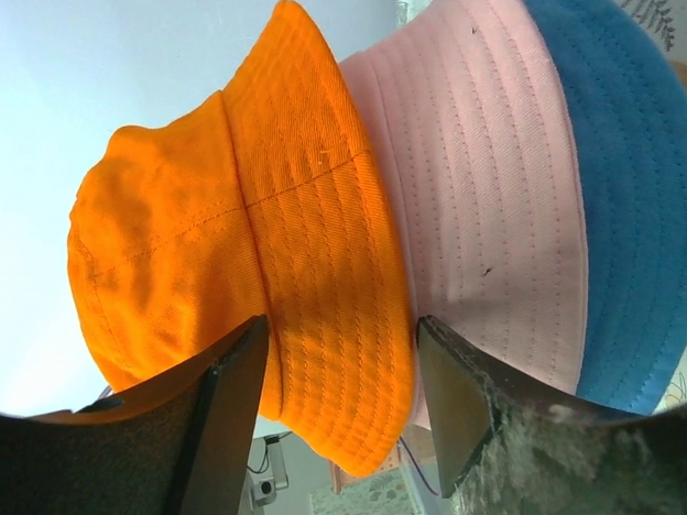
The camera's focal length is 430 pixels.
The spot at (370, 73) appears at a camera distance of 0.139 meters.
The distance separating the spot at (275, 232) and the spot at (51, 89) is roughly 0.685 meters.
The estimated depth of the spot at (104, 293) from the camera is 0.157 meters.
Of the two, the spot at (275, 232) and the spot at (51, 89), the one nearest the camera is the spot at (275, 232).
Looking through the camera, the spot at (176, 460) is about 0.068 meters away.
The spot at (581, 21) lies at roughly 0.134 meters from the camera.
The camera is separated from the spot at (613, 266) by 0.138 meters.
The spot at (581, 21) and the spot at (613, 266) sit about 0.078 meters from each other.
